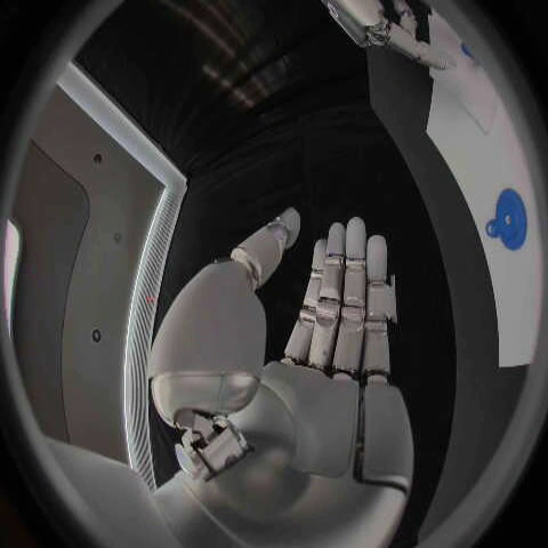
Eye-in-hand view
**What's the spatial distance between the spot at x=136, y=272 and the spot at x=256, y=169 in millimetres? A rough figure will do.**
roughly 1272 mm

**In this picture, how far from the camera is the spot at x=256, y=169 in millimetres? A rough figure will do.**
It's roughly 980 mm from the lens.

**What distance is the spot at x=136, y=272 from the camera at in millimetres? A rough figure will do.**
Around 1093 mm.

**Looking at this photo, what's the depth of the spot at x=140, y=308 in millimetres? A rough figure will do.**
Close to 1090 mm.

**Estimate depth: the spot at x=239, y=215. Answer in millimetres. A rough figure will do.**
Maybe 941 mm.

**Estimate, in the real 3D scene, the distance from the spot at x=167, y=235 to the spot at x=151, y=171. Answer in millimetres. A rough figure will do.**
~560 mm

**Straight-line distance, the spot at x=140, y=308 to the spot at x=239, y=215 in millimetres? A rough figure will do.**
~1137 mm

